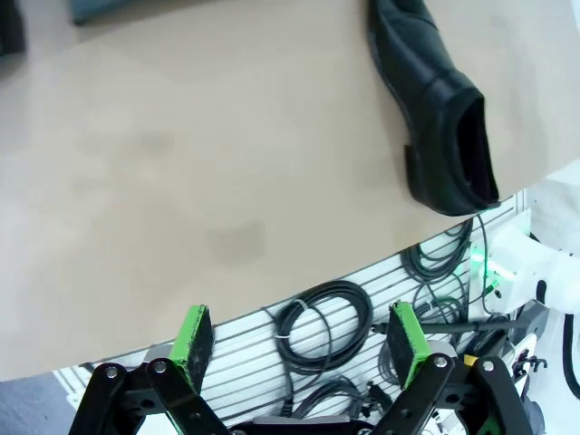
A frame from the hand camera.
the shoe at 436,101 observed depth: 26 cm.
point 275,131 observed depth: 30 cm.
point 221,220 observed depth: 30 cm.
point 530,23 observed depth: 36 cm.
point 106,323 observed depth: 29 cm.
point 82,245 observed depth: 27 cm.
